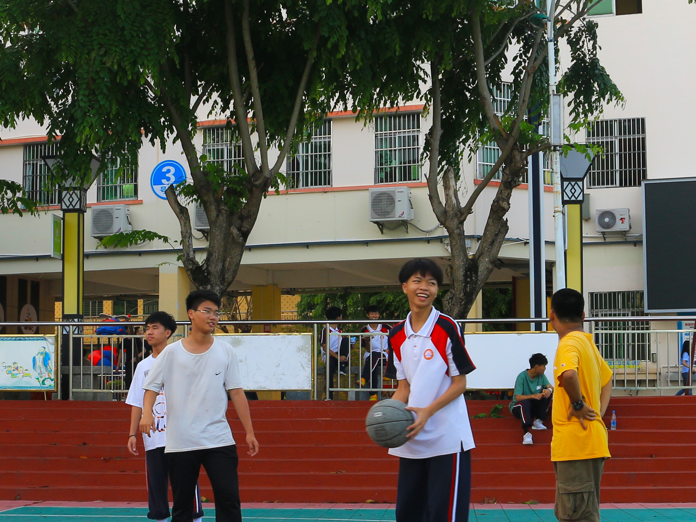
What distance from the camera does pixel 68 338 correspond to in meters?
16.6

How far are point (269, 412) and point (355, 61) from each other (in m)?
4.85

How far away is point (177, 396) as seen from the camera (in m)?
7.76

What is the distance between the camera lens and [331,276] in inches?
1106

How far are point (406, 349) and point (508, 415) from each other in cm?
965

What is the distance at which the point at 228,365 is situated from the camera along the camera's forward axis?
7905mm

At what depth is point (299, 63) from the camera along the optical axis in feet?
56.2

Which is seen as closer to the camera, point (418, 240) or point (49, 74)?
point (49, 74)

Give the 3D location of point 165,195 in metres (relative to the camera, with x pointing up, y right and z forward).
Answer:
(1.13, -3.14, 19.99)

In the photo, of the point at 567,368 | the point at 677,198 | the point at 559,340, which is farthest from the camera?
the point at 677,198

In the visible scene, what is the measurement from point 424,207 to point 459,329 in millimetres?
18199

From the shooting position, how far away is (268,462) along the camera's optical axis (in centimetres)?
1484

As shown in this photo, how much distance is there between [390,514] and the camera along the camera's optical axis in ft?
41.2

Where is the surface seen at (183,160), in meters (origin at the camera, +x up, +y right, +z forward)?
(2.31, -3.76, 26.65)

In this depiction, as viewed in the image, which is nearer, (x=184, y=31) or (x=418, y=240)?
(x=184, y=31)

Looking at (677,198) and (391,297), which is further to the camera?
(391,297)

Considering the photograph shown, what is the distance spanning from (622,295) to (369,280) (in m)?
5.99

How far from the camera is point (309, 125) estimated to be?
17.2 meters

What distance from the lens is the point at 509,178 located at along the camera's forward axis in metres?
17.0

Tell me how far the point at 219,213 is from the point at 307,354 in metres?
2.48

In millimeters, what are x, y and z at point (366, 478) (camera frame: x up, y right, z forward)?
(-2641, 211, 14327)

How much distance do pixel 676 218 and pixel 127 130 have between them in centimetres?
1316

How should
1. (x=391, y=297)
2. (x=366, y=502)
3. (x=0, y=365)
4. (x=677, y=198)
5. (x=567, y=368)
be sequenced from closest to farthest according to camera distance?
(x=567, y=368) < (x=366, y=502) < (x=0, y=365) < (x=677, y=198) < (x=391, y=297)
